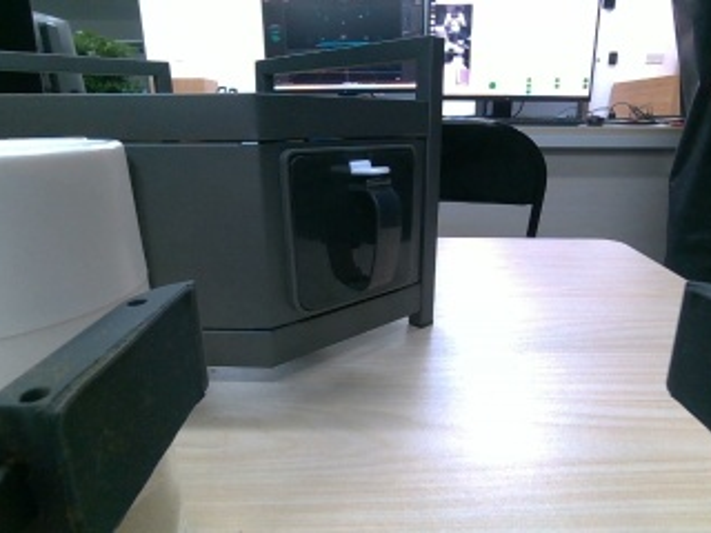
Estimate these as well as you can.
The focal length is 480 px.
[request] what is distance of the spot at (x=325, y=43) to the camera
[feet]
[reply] 6.1
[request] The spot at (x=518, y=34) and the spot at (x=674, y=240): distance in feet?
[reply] 3.0
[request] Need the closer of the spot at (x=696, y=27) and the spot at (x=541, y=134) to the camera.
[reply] spot at (x=696, y=27)
